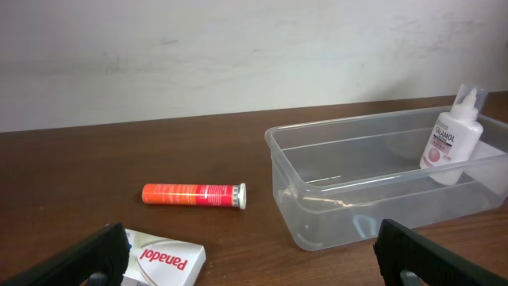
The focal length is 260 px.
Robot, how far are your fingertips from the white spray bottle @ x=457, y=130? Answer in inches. 15.3
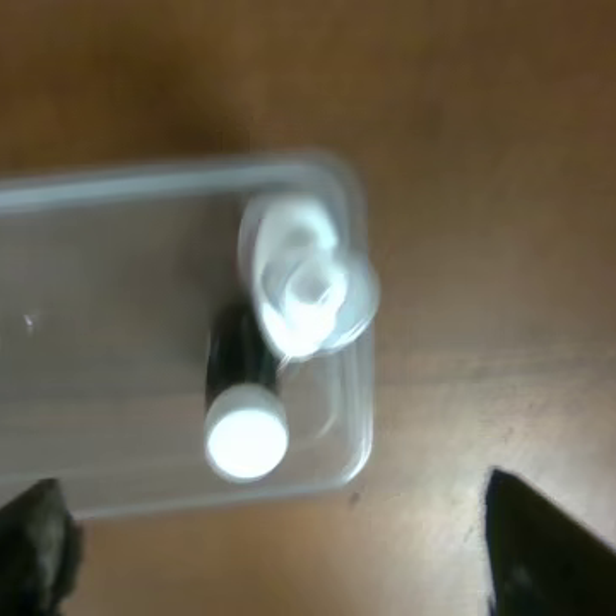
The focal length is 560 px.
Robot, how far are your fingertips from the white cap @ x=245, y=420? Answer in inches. 4.2
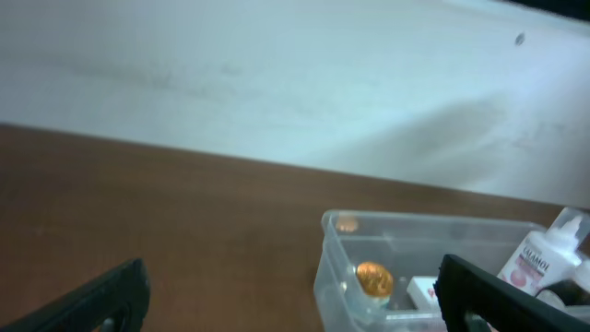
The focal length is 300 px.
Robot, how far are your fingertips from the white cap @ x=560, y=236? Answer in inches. 16.0
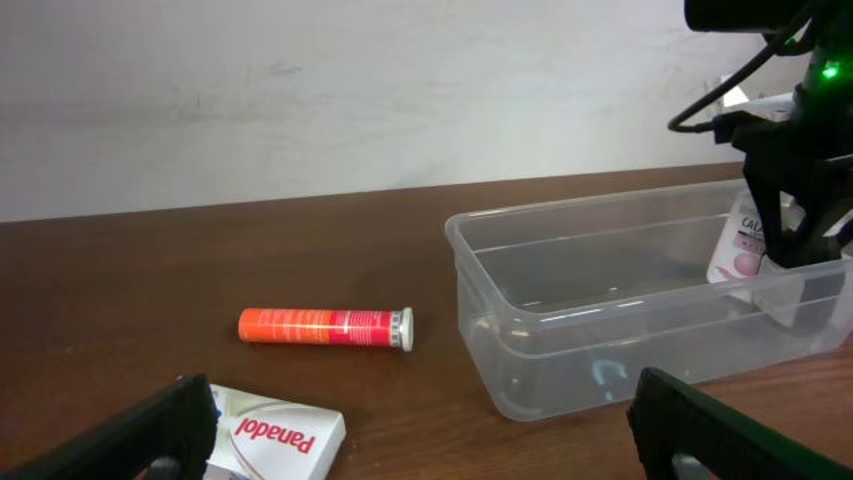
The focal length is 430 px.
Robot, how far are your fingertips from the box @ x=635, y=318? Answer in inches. 8.0
